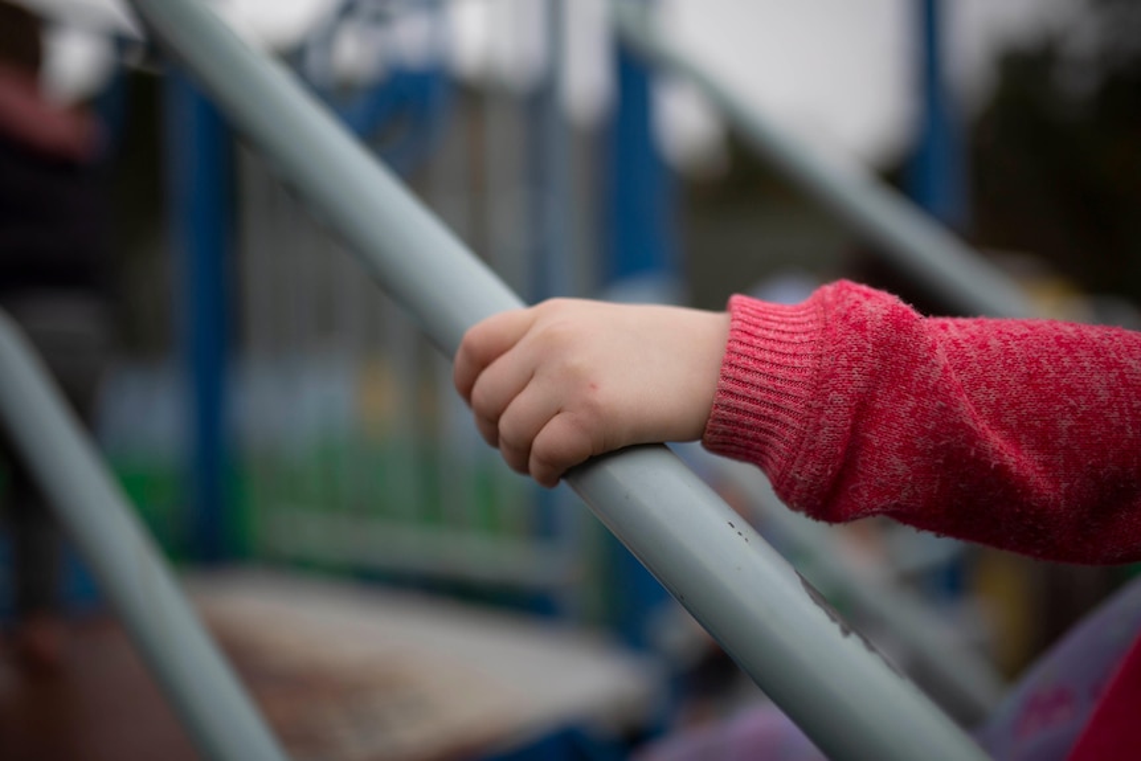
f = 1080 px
### the depth at the ribbed cuff near (767,383) in cm? Tell me briefly.
Maybe 37.6 cm.

